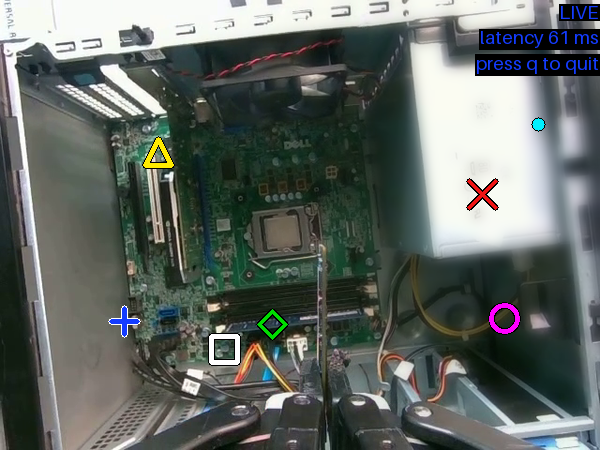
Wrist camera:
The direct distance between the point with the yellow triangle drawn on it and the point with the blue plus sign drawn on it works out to 6 inches.
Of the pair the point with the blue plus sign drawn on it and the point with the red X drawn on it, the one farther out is the point with the blue plus sign drawn on it.
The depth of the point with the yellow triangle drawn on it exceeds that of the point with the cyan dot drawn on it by 6 inches.
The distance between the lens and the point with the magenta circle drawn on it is 13 inches.
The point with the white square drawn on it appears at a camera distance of 14 inches.
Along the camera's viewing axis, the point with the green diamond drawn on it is 13 inches out.
